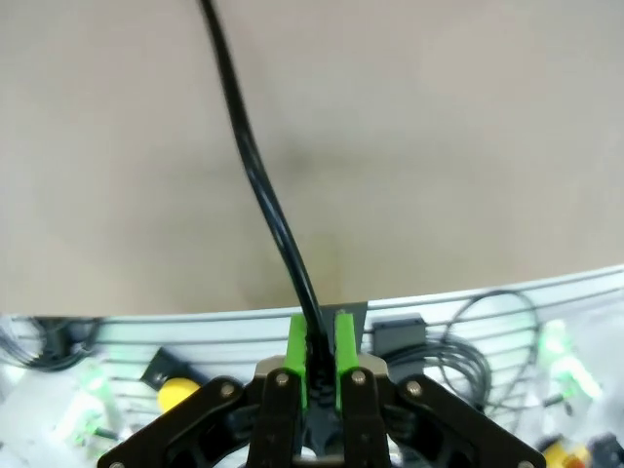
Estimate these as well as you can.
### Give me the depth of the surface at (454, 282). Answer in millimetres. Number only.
213

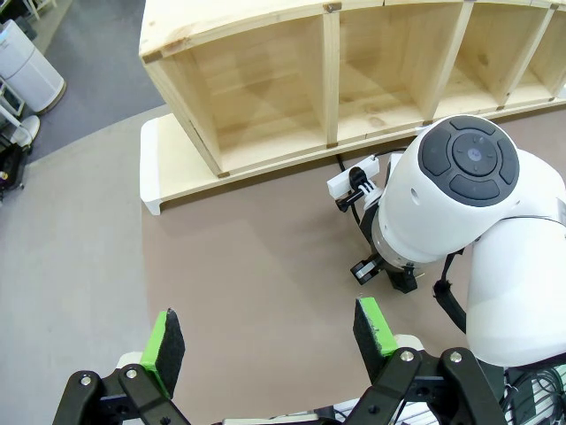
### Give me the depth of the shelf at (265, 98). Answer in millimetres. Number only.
573

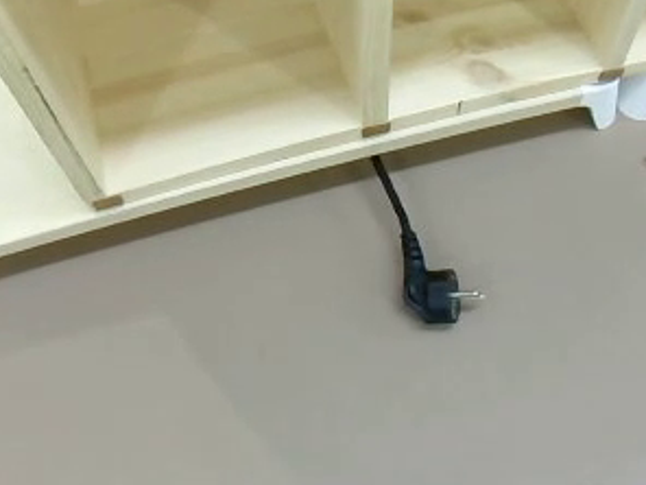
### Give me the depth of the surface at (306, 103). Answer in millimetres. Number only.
547

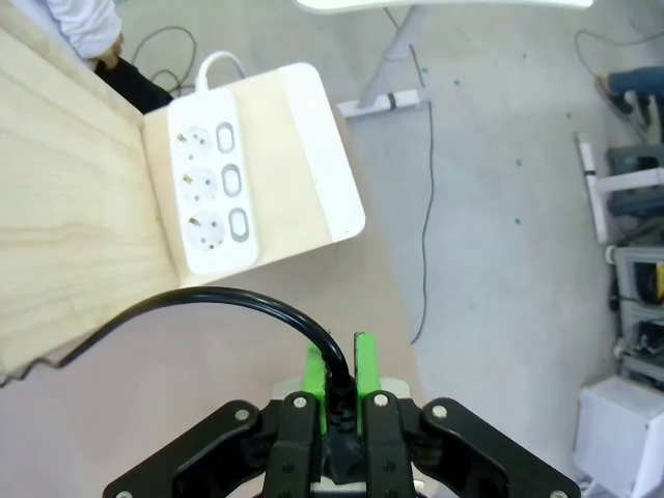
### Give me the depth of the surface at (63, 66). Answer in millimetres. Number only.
196

